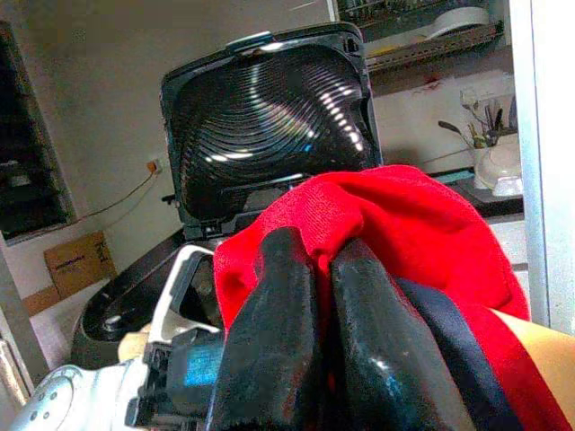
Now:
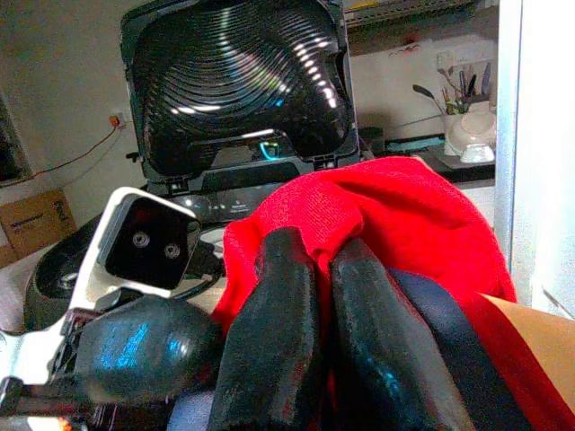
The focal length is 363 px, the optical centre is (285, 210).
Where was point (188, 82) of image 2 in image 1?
[222, 133]
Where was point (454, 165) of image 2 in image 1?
[485, 199]
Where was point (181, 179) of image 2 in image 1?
[215, 222]
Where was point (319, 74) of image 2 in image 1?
[345, 120]
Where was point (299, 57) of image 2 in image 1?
[325, 106]
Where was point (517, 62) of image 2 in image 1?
[534, 112]
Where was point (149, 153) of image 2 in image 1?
[185, 199]
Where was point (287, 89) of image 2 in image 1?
[314, 135]
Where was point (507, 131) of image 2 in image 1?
[531, 176]
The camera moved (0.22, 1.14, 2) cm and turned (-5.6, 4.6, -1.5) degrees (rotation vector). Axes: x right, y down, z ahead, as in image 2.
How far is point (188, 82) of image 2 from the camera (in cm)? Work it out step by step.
In image 1: (222, 133)
Lens distortion: small
Corrected for the turn = (222, 133) rotated by (5.6, -4.6, 1.5) degrees = (192, 91)
Parallax in y = 91 - 82 = 9 px, too small to triangulate
Depth: about 71.8 cm
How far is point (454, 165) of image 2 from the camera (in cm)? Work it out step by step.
In image 1: (485, 199)
Lens distortion: small
Corrected for the turn = (485, 199) rotated by (5.6, -4.6, 1.5) degrees = (450, 169)
Parallax in x = 450 - 454 = -4 px, too small to triangulate
Depth: about 94.7 cm
